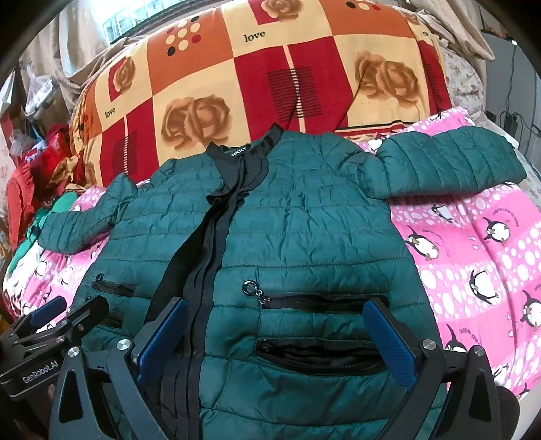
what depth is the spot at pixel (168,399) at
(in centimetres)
12.6 centimeters
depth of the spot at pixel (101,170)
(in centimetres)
50.8 centimeters
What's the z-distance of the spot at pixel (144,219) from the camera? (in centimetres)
29.6 centimeters
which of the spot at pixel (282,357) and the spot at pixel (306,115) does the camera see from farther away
the spot at pixel (306,115)
